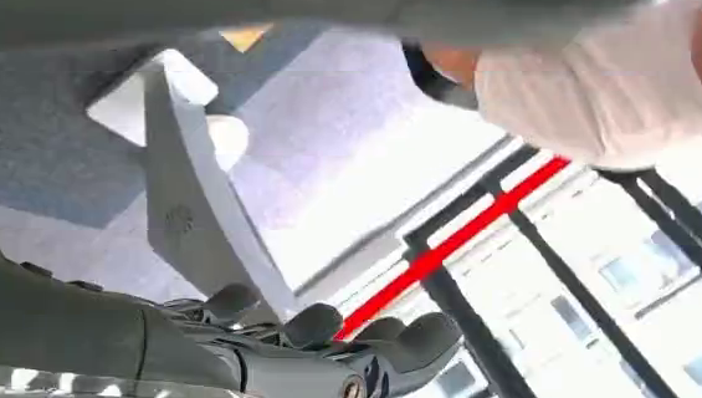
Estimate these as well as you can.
Any idea how far the spot at pixel column 126, row 151 is from the spot at pixel column 456, row 215?
(A) 351 centimetres (B) 226 centimetres
B
What's the front-to-back distance from the spot at pixel column 215, row 276 to the spot at pixel column 470, row 185, relative to the camera?
(A) 123 centimetres (B) 222 centimetres (C) 68 centimetres (D) 38 centimetres
B
Say the depth of the spot at pixel column 456, row 215.
(A) 346 centimetres (B) 166 centimetres (C) 240 centimetres
A
How far is the spot at pixel column 470, row 185 located from the spot at pixel column 20, row 238?
(A) 254 centimetres (B) 159 centimetres (C) 405 centimetres
A
